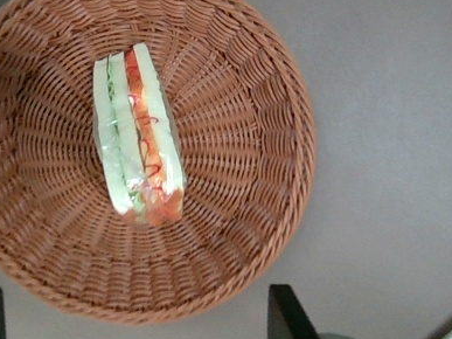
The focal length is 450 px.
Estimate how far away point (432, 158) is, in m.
0.408
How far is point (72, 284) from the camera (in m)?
0.390
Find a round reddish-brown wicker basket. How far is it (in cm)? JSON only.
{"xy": [25, 170], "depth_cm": 40.4}
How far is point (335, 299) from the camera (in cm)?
43.5
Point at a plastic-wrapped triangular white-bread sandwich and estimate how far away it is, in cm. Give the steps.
Pixel: (137, 144)
Edges: (98, 145), (171, 130)
Apparent span = √((171 − 98)² + (145 − 130)²) = 75 px
Real span ≈ 5.1 cm
Distance = focal length × real span ÷ apparent span = 450 × 5.1 ÷ 75 = 30.6 cm
